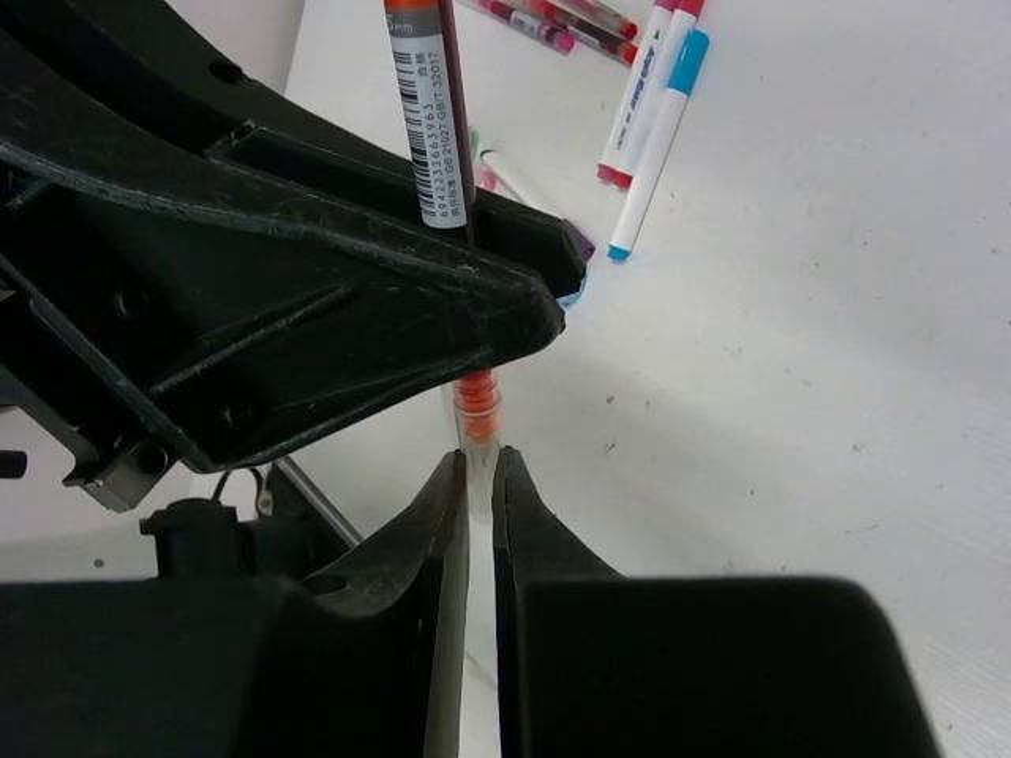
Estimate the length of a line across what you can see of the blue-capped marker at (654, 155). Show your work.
Physical span ≈ 12.3 cm
Endpoints: (616, 261), (700, 31)
Span in the image = sqrt((700 - 616)^2 + (261 - 31)^2) = 245 px
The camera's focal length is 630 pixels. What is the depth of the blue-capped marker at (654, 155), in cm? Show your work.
Depth = focal length * physical span / span in the image = 630 * 12.3 / 245 = 31.6 cm
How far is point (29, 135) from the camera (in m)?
0.097
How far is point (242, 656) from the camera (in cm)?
3.1
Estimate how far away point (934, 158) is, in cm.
24.9
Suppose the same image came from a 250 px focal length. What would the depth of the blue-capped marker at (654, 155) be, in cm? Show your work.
Depth = focal length * physical span / span in the image = 250 * 12.3 / 245 = 12.6 cm
